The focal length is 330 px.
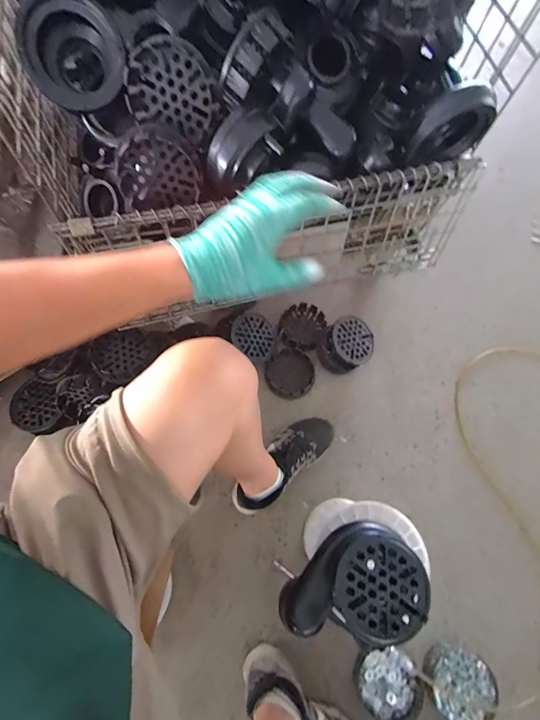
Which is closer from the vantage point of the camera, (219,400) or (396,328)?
(219,400)

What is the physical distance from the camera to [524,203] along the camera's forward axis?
110.7 cm

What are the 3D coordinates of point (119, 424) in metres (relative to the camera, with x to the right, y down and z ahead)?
(-0.171, 0.073, 0.370)

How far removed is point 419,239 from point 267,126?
43.8 centimetres

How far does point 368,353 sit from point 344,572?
53.9cm

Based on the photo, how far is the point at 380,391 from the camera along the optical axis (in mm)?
883

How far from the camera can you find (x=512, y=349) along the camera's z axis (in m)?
0.915

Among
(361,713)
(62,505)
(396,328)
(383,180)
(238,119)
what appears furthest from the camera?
(396,328)

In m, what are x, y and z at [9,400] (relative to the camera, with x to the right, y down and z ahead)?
(-0.628, 0.098, 0.787)

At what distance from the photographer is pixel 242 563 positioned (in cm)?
72.1

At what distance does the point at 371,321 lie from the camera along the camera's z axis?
0.967 meters

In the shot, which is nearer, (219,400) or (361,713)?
(219,400)

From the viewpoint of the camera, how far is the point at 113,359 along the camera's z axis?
2.388ft

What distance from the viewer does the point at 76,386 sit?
2.313 ft

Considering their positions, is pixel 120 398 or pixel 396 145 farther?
pixel 396 145

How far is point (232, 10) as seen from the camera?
0.499 meters

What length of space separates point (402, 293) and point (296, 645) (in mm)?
926

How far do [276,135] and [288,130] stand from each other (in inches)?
0.84

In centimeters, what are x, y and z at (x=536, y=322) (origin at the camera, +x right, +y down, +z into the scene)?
(77.5, -10.9, 95.0)

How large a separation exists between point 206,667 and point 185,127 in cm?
101.6

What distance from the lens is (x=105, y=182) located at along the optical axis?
57.3cm

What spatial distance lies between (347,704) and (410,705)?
0.123 meters

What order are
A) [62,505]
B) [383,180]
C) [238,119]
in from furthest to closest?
[383,180], [238,119], [62,505]
